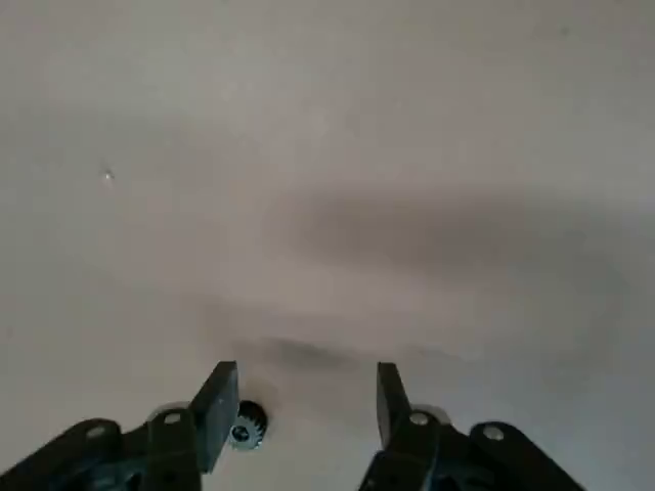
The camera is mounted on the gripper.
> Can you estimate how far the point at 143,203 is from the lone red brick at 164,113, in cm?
Not in frame
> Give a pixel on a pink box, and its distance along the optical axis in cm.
Not in frame
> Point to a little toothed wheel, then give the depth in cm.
247,428, 19.3 cm
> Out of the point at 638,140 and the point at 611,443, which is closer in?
point at 638,140
